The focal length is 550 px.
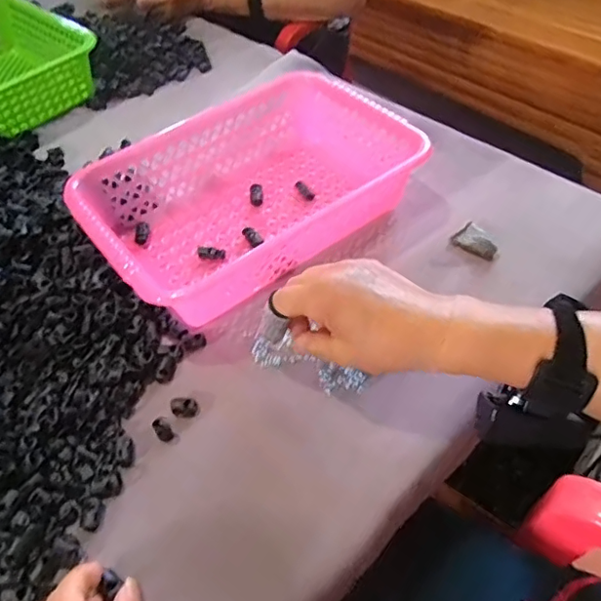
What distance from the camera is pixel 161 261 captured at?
547 millimetres

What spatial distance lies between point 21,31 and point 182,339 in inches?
27.01

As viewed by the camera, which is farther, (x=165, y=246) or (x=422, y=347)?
(x=165, y=246)

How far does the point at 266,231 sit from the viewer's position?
0.568 metres

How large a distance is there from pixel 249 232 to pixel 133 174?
134 mm

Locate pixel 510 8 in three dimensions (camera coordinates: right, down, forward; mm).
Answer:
(517, -719, 1353)

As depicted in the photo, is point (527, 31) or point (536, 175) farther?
point (527, 31)

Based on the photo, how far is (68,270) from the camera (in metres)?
0.513

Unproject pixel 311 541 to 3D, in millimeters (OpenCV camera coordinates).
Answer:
(8, 169, 385)

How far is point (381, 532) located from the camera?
38.9 centimetres

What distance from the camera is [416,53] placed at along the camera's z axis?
5.003 ft

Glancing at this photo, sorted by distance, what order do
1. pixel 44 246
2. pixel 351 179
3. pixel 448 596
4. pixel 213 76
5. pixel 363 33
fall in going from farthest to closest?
pixel 363 33, pixel 213 76, pixel 351 179, pixel 44 246, pixel 448 596

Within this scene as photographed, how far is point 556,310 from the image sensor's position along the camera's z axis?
35.2 cm

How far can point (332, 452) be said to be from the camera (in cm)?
41.4

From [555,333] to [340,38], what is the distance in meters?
0.924

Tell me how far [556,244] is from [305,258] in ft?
0.832

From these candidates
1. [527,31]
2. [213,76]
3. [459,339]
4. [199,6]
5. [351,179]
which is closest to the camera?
[459,339]

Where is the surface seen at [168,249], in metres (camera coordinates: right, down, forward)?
(-0.134, -0.052, 0.558)

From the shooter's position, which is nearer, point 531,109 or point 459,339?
point 459,339

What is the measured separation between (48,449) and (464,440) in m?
0.306

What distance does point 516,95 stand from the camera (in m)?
1.345

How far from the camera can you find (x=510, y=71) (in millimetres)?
1319

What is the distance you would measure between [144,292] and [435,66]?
1.324 metres
